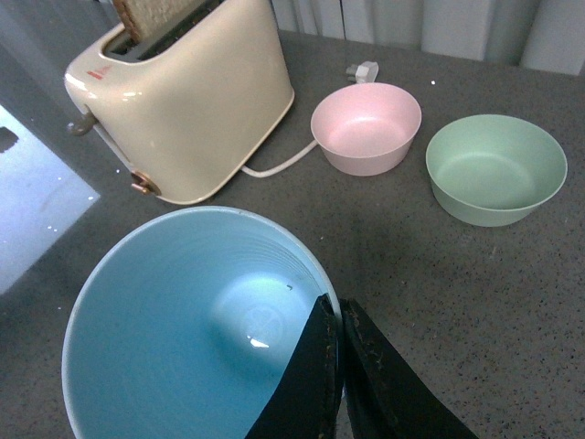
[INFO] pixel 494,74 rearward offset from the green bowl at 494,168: 8 cm.
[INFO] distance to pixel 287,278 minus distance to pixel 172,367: 2 cm.
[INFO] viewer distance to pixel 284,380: 7 cm.
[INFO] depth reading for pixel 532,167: 35 cm.
